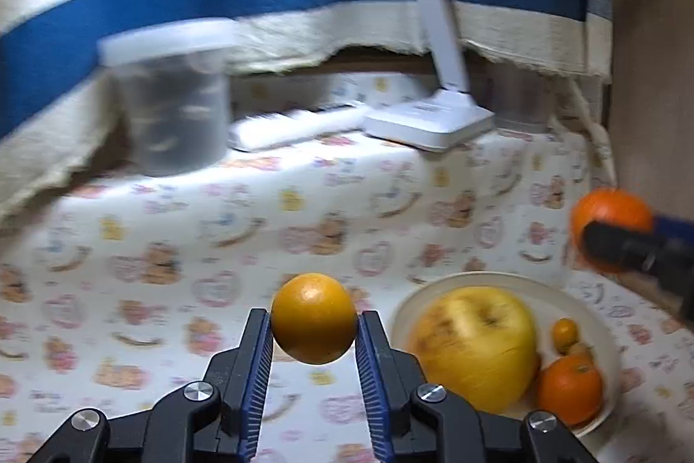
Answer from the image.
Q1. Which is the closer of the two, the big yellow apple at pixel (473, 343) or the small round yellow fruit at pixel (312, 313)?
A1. small round yellow fruit

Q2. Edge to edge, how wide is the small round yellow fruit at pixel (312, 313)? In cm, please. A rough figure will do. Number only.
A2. 3

